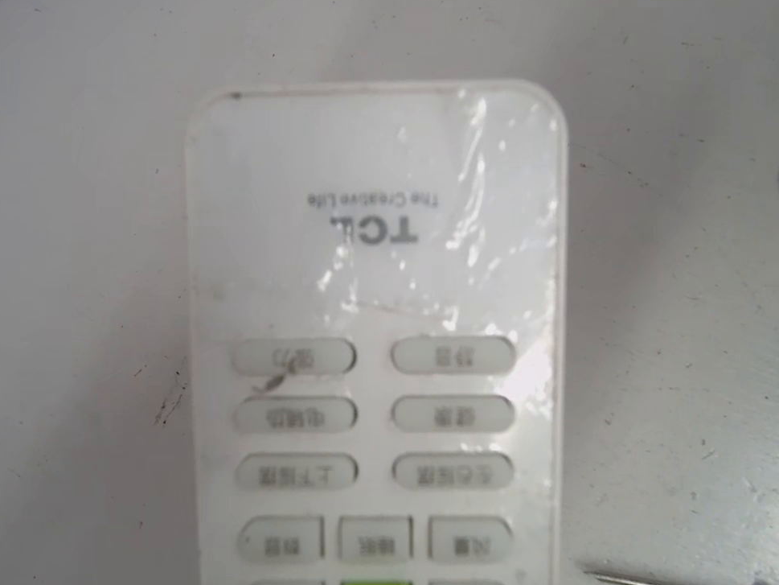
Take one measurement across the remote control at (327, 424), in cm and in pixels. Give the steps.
Real span: about 5.3 cm
Opposite edges: (192, 424), (562, 424)
Apparent span = 562 - 192 = 370 px
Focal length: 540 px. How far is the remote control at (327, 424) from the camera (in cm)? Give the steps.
Depth = focal length * real span / apparent span = 540 * 5.3 / 370 = 7.7 cm
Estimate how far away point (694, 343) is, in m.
0.243
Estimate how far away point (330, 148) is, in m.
0.075
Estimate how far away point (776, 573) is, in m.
0.215
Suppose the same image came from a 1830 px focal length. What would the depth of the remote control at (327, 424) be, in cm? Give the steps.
Depth = focal length * real span / apparent span = 1830 * 5.3 / 370 = 26.2 cm
